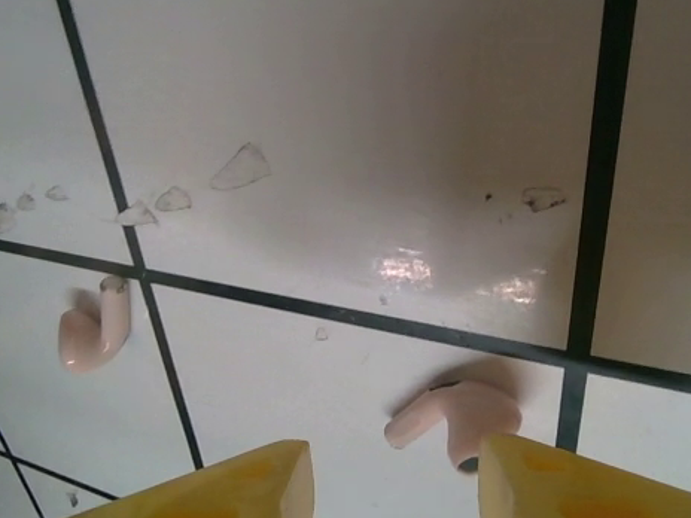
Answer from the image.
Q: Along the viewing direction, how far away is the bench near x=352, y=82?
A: Depth: 3.7 inches.
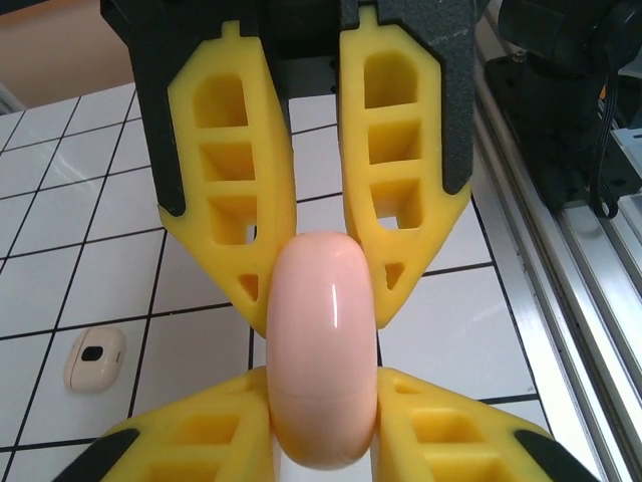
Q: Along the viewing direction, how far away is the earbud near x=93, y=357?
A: Depth: 12.6 inches.
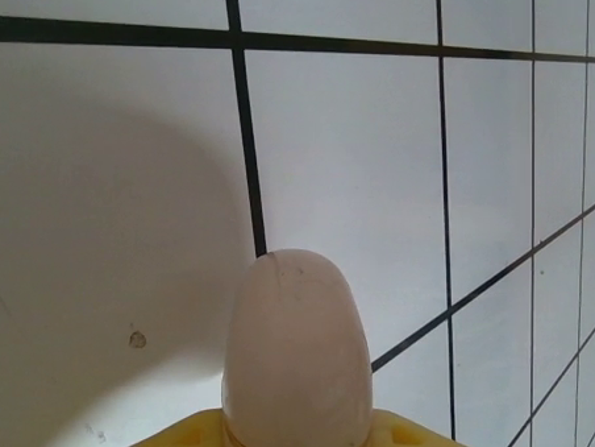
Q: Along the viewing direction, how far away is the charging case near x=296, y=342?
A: Depth: 2.9 inches.
